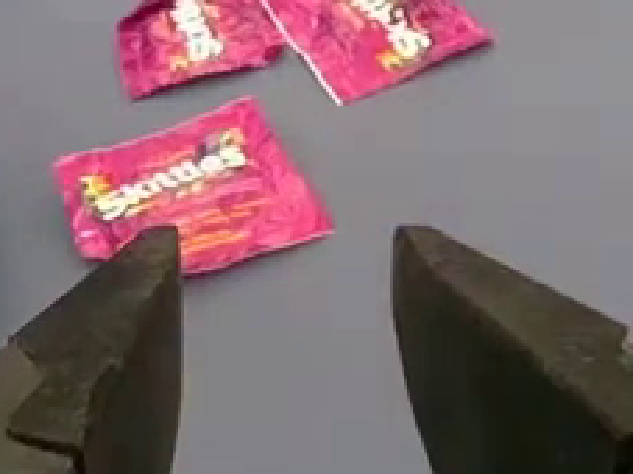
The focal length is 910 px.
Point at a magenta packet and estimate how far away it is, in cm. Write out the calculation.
Position in the image: (202, 177)
Opposite edges: (73, 235), (293, 164)
Apparent span = √((293 - 73)² + (235 - 164)²) = 231 px
Physical span ≈ 8.4 cm
Distance from the camera = focal length × physical span / apparent span = 910 × 8.4 / 231 = 33.1 cm
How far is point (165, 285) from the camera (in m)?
0.089
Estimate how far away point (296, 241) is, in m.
0.308
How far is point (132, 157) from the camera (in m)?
0.346
